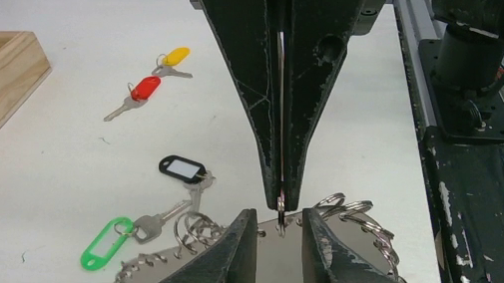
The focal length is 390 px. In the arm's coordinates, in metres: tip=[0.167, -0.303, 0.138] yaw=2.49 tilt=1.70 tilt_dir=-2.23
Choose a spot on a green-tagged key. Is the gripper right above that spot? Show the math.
Green-tagged key: pixel (100, 250)
Where the gripper would land: (278, 214)
Offset right in the picture ≈ -0.143 m
Offset up in the picture ≈ 0.074 m (as if seen from straight overhead; perspective puts the point's pixel below the landing spot)
Picture right, in the arm's axes = (cos(yaw), sin(yaw)) = (cos(2.49), sin(2.49)) = (-0.795, 0.606)
Picture up, in the arm's axes = (-sin(yaw), cos(yaw)) = (-0.606, -0.795)
Move = offset right · picture right + offset up · picture up = -0.143 · (-0.795, 0.606) + 0.074 · (-0.606, -0.795) = (0.069, -0.145) m
Target = tip + move = (0.167, -0.303) + (0.069, -0.145) = (0.236, -0.448) m
Distance to move = √(0.069² + (-0.145)²) = 0.161 m
Lined up (within 0.02 m)? 0.161 ≥ 0.02, so no
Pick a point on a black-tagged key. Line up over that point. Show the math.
Black-tagged key: pixel (180, 167)
Where the gripper would land: (278, 214)
Offset right in the picture ≈ -0.098 m
Offset up in the picture ≈ 0.159 m
Picture right, in the arm's axes = (cos(yaw), sin(yaw)) = (cos(2.49), sin(2.49)) = (-0.795, 0.606)
Picture up, in the arm's axes = (-sin(yaw), cos(yaw)) = (-0.606, -0.795)
Move = offset right · picture right + offset up · picture up = -0.098 · (-0.795, 0.606) + 0.159 · (-0.606, -0.795) = (-0.018, -0.186) m
Target = tip + move = (0.167, -0.303) + (-0.018, -0.186) = (0.149, -0.489) m
Distance to move = √((-0.018)² + (-0.186)²) = 0.187 m
Lined up before the move (within 0.02 m)? 0.187 ≥ 0.02, so no
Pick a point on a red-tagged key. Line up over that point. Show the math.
Red-tagged key: pixel (144, 90)
Where the gripper would land: (278, 214)
Offset right in the picture ≈ -0.162 m
Offset up in the picture ≈ 0.289 m
Picture right, in the arm's axes = (cos(yaw), sin(yaw)) = (cos(2.49), sin(2.49)) = (-0.795, 0.606)
Picture up, in the arm's axes = (-sin(yaw), cos(yaw)) = (-0.606, -0.795)
Move = offset right · picture right + offset up · picture up = -0.162 · (-0.795, 0.606) + 0.289 · (-0.606, -0.795) = (-0.046, -0.328) m
Target = tip + move = (0.167, -0.303) + (-0.046, -0.328) = (0.121, -0.631) m
Distance to move = √((-0.046)² + (-0.328)²) = 0.331 m
Lined up before the move (within 0.02 m)? 0.331 ≥ 0.02, so no
